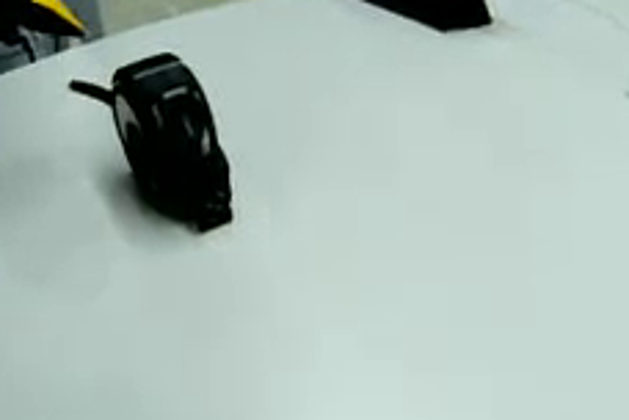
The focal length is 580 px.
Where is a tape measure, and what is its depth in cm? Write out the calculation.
Pixel: (169, 134)
Edges: (124, 67), (225, 223)
Size in pixels = sqrt((225 - 124)**2 + (223 - 67)**2) = 186 px
True size ~ 11.1 cm
Distance = focal length * true size / size in pixels = 580 * 11.1 / 186 = 34.6 cm
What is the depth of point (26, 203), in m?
0.364
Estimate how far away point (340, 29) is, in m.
0.587
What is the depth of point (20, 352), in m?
0.260
